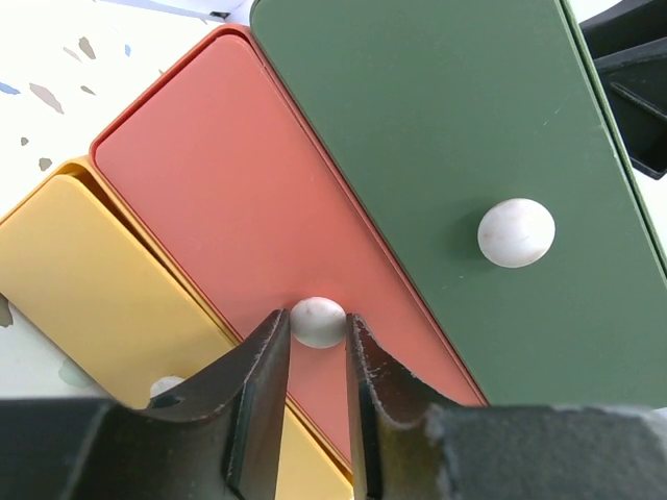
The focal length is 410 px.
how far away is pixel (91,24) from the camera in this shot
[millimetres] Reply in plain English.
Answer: In camera coordinates, pixel (91,24) has a depth of 300 millimetres.
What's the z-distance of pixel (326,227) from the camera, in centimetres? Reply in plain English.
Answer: The z-distance from the camera to pixel (326,227) is 13.6 centimetres.
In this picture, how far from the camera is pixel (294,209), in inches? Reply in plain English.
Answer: In this image, the depth of pixel (294,209) is roughly 5.3 inches.
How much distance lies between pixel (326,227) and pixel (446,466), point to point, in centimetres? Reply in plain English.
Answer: The distance from pixel (326,227) to pixel (446,466) is 10.8 centimetres.
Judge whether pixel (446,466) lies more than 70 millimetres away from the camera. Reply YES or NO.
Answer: NO
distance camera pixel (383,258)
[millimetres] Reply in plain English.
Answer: Along the camera's viewing axis, pixel (383,258) is 139 millimetres out.
